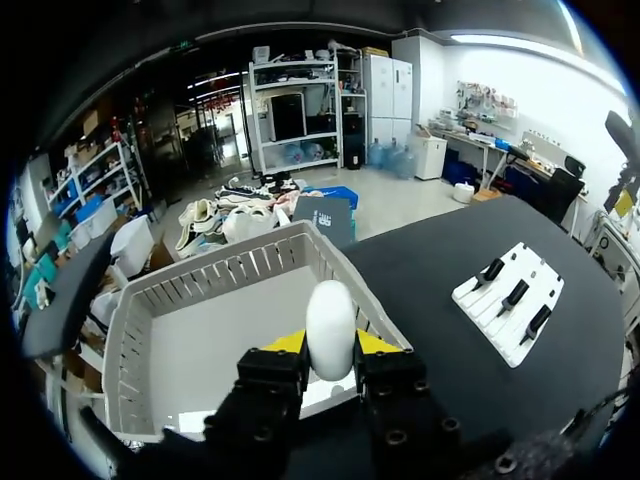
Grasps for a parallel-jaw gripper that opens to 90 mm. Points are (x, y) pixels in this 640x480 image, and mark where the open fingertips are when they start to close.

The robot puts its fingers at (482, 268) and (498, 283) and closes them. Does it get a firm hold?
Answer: Yes

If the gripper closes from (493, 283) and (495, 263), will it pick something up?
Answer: No

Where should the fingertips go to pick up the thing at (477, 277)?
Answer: [[478, 271], [494, 287]]

